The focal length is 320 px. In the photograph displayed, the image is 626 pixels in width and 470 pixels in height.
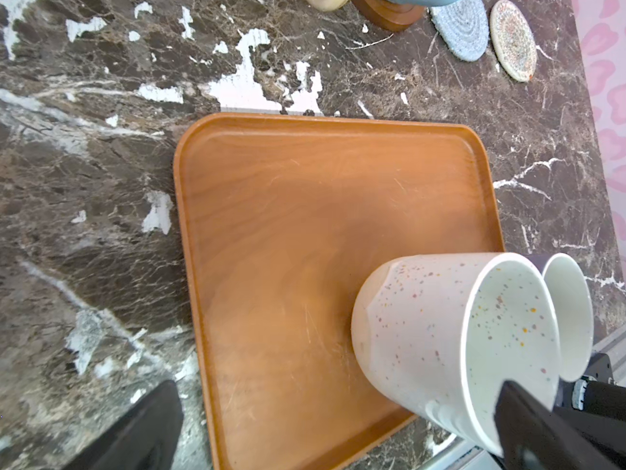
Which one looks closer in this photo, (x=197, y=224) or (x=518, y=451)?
(x=518, y=451)

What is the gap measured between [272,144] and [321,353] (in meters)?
0.140

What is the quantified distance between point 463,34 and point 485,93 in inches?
2.71

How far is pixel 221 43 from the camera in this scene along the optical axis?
0.718ft

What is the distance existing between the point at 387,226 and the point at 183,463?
0.199 m

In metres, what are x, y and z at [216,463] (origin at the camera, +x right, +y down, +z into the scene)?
(-0.051, 0.112, 0.184)

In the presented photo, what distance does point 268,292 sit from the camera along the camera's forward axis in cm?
21.7

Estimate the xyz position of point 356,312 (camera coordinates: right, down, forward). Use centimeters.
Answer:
(2.9, 4.6, 21.1)

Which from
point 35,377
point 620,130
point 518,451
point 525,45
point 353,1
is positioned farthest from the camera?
point 620,130

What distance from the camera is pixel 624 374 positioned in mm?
474

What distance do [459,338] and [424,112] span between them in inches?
9.41

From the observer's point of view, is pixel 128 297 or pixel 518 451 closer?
pixel 518 451

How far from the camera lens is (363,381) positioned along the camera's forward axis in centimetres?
24.6

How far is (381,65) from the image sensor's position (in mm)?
290

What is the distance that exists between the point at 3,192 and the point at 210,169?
3.72 inches

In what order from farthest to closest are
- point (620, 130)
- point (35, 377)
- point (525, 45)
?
point (620, 130), point (525, 45), point (35, 377)

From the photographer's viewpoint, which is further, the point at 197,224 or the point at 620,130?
the point at 620,130

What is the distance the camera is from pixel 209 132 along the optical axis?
0.672ft

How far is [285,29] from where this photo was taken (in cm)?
24.4

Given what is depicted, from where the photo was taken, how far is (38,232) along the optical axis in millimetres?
168

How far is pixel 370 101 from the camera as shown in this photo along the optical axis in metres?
0.279

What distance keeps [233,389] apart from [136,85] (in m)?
0.176

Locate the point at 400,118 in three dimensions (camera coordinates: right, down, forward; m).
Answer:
(0.083, -0.104, 0.296)
